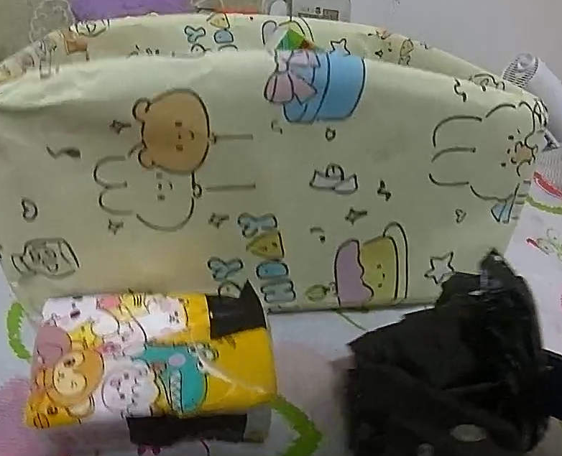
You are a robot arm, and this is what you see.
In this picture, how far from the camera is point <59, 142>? 105 millimetres
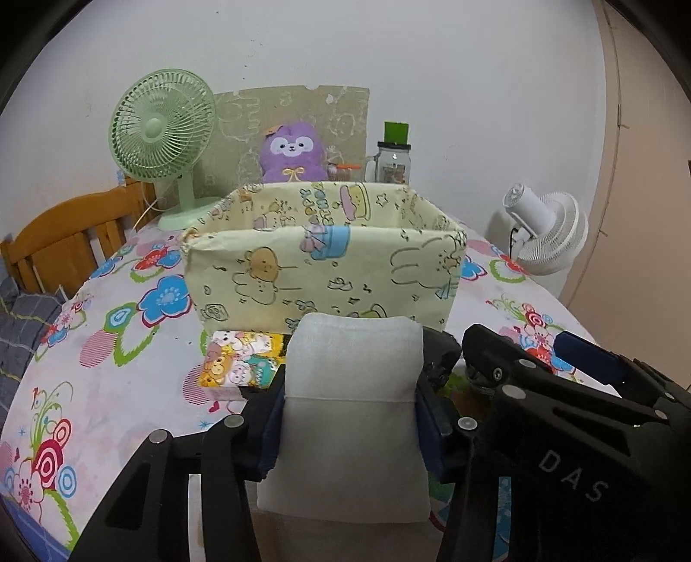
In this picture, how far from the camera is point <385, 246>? 154 millimetres
